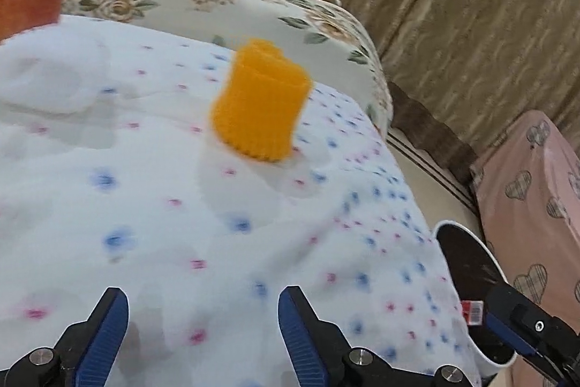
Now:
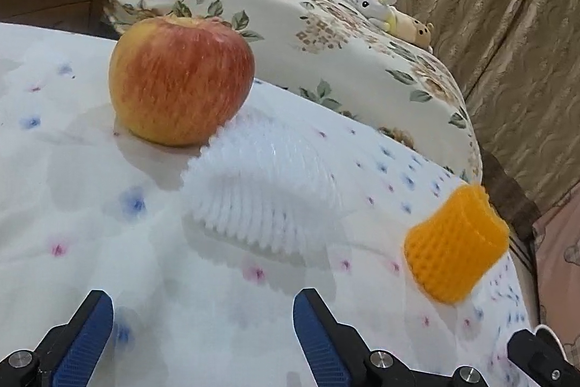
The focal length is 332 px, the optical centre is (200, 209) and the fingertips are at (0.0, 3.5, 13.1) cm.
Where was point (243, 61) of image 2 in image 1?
out of view
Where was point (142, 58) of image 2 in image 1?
out of view
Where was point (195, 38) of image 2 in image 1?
out of view
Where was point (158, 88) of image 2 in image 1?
out of view
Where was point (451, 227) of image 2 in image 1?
[233, 80]
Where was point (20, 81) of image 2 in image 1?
out of view
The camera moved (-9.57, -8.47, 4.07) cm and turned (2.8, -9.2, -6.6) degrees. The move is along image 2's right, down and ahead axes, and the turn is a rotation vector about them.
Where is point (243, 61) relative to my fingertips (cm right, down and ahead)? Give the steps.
Same point in image 1: out of view, so can't triangulate
Depth: about 17.4 cm
Right of the camera: about 2.5 cm
Down from the camera: about -8.4 cm
From the fingertips = (right, down, depth) - fingertips = (2.5, -8.4, 17.4) - (0.0, 3.5, 13.1) = (2.5, -11.9, 4.3) cm
Between the fingers? no
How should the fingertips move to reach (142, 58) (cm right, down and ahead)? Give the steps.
Same point in image 1: out of view, so can't triangulate
Depth: about 16.0 cm
Right of the camera: about -3.1 cm
Down from the camera: about -8.0 cm
From the fingertips = (right, down, depth) - fingertips = (-3.1, -8.0, 16.0) - (0.0, 3.5, 13.1) = (-3.1, -11.5, 2.9) cm
Between the fingers? no
